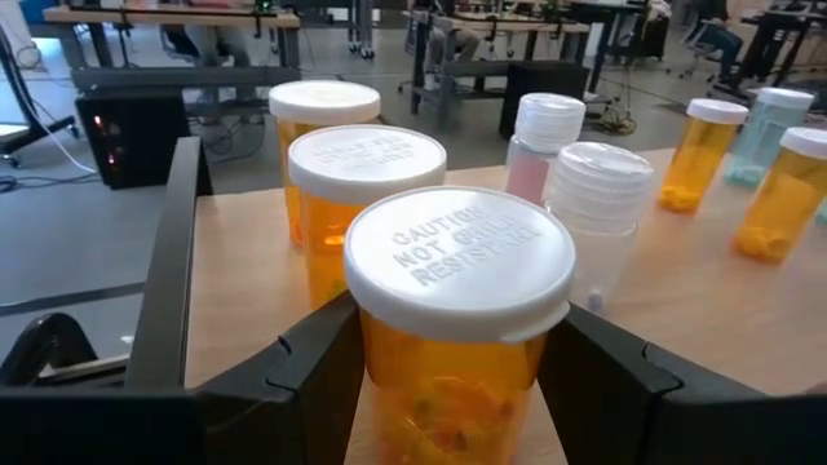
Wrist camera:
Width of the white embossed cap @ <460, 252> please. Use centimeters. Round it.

Best guess: 4 cm.

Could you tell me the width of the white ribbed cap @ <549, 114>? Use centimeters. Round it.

About 3 cm.

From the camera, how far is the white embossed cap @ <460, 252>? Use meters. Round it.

Depth: 0.08 m.

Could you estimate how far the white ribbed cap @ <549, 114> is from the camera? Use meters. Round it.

0.20 m or so.

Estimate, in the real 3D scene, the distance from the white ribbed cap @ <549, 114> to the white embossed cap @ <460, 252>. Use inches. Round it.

The distance is about 6 in.

